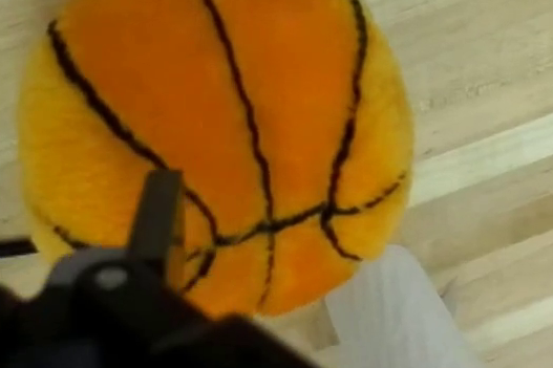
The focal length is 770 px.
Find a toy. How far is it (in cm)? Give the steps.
Position in the image: (213, 73)
Edges: (20, 128), (411, 128)
Size in pixels = 411 - 20 = 391 px
Real size ≈ 12.4 cm
Distance from the camera = focal length · real size / size in pixels = 770 · 12.4 / 391 = 24.4 cm
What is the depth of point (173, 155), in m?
0.218
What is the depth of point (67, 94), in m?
0.226
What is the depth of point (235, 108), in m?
0.222
